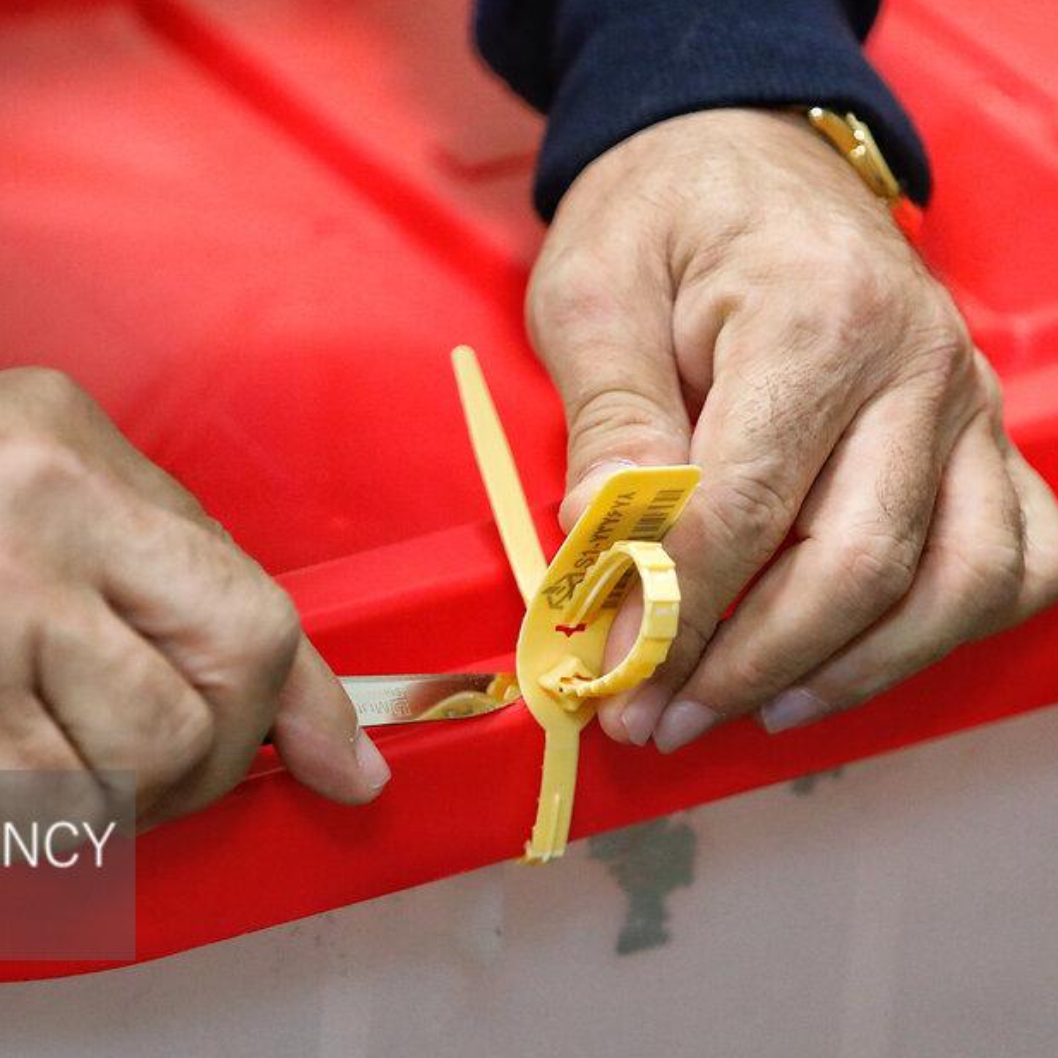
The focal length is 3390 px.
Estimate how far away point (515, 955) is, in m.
0.981
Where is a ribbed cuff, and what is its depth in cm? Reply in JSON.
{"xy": [705, 35], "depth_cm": 105.1}
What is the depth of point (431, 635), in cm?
96.1
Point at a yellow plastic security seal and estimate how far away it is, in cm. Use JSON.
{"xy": [577, 595], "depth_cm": 92.5}
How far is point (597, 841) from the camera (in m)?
0.970
